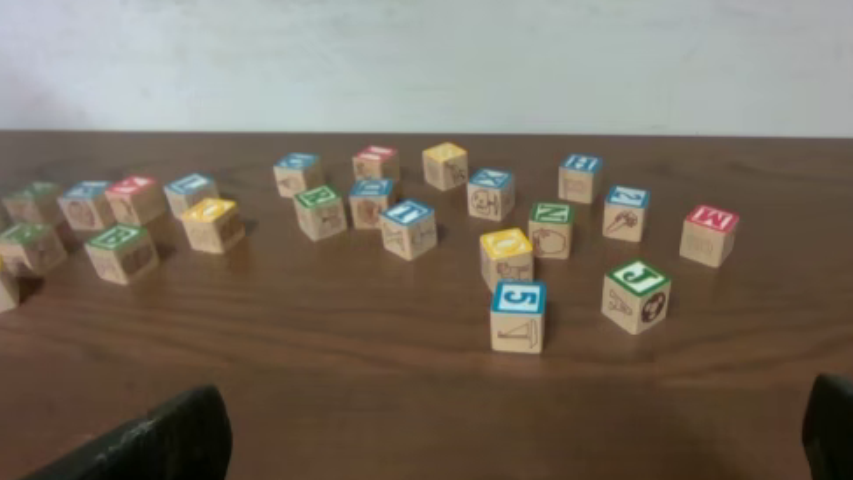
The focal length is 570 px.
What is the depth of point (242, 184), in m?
0.53
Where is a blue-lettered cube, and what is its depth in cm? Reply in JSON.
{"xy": [408, 221], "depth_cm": 41.1}
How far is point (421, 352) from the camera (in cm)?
34.0
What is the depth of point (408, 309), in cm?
37.6
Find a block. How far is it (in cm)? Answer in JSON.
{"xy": [638, 284], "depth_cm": 34.5}
